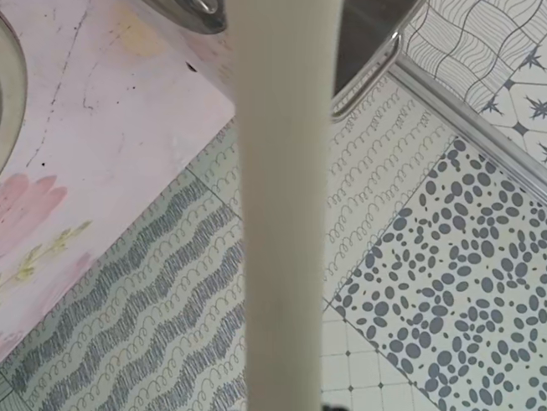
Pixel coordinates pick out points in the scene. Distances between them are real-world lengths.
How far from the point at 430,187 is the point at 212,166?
0.337m

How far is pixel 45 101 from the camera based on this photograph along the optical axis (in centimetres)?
41.9

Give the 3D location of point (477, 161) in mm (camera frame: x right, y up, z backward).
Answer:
(320, 70, -880)

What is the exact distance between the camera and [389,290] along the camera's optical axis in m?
0.824

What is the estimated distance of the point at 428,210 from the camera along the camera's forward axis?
85.8cm

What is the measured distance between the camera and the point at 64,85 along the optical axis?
422 millimetres

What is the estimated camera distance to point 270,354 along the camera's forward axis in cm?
7.6

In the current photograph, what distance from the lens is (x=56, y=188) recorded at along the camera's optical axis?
52.8cm

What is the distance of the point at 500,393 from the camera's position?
0.793 metres

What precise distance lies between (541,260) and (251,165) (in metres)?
0.872

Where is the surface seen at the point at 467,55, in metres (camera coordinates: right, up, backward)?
(0.274, 0.201, -0.771)

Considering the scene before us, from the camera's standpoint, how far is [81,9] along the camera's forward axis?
37.7 centimetres

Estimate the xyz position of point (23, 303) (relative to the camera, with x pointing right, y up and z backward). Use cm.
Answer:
(-27.5, -9.5, -64.6)

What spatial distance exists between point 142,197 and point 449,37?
46.7 centimetres

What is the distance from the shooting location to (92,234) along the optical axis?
2.219 ft
